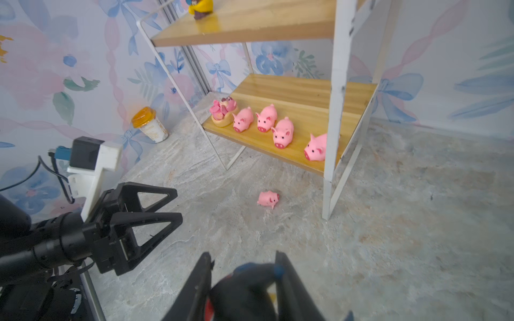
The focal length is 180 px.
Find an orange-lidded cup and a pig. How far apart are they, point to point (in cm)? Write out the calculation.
Orange-lidded cup: pixel (145, 121), depth: about 64.3 cm
Pig: pixel (282, 132), depth: about 28.3 cm
Offset in the image plane: about 42.5 cm
Depth offset = 64.3 - 28.3 = 36.0 cm
Straight-line distance = sqrt(offset in the image plane^2 + depth offset^2) = sqrt(42.5^2 + 36.0^2) = 55.7 cm
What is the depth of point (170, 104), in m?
0.78
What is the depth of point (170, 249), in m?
0.43
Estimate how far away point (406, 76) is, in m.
0.39
